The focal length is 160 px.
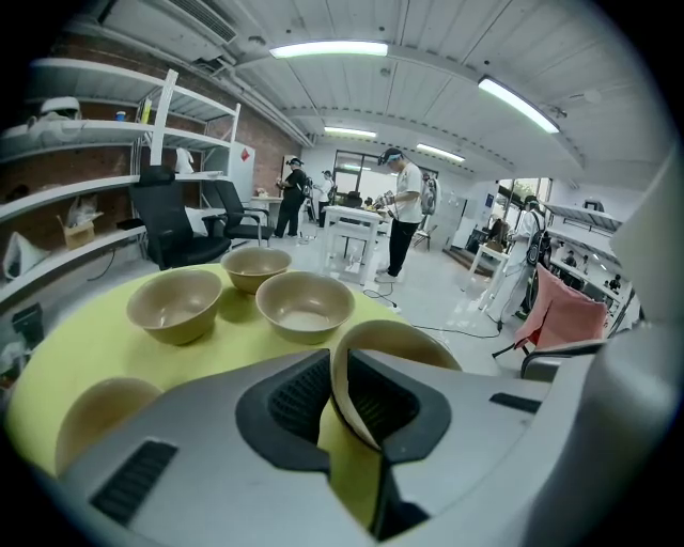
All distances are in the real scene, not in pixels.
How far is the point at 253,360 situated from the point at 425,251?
4.84 metres

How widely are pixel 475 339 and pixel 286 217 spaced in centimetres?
338.3

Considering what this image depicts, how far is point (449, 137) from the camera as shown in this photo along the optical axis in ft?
8.71

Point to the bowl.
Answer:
(400, 340)

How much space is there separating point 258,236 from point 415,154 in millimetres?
5282

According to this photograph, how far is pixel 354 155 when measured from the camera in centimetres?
460.1

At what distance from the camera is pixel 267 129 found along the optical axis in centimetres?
284.2

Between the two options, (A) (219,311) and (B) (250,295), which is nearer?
(A) (219,311)

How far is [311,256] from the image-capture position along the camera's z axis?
2413 mm

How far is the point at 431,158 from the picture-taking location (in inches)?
163.81

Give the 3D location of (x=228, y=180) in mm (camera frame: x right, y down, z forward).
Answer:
(-1459, -1169, 1720)

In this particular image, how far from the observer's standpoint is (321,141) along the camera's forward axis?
446.3 centimetres

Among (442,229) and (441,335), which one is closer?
(441,335)

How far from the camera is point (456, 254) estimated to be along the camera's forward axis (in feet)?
14.11

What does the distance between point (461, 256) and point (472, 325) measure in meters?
3.43

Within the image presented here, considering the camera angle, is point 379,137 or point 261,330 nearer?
point 261,330

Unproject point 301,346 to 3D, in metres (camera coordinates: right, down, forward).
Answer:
(-0.046, 0.094, 0.183)

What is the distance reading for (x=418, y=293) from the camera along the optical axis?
198.6 centimetres
